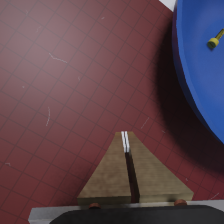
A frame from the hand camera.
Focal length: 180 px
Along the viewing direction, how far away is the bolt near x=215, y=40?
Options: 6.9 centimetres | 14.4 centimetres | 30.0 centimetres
14.4 centimetres
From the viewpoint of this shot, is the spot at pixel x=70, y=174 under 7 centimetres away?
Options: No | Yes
No
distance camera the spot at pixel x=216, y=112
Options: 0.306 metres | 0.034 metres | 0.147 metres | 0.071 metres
0.147 metres
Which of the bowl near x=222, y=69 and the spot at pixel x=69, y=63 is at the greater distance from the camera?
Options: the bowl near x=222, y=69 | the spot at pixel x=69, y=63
the bowl near x=222, y=69
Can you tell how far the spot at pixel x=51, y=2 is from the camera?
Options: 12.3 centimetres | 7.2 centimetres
12.3 centimetres
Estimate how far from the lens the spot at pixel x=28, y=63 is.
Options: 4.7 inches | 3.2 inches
4.7 inches
